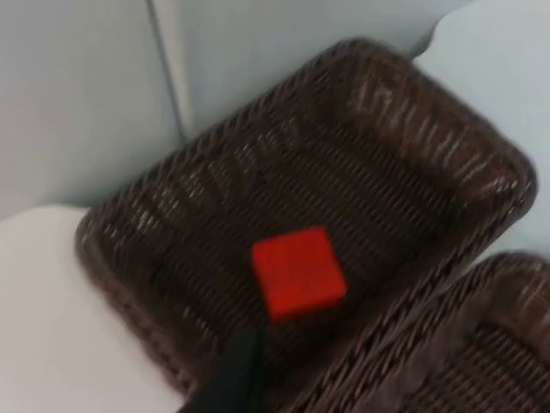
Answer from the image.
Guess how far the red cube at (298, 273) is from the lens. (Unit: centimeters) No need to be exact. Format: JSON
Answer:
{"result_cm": 34}
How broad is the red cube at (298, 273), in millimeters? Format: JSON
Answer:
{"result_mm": 52}
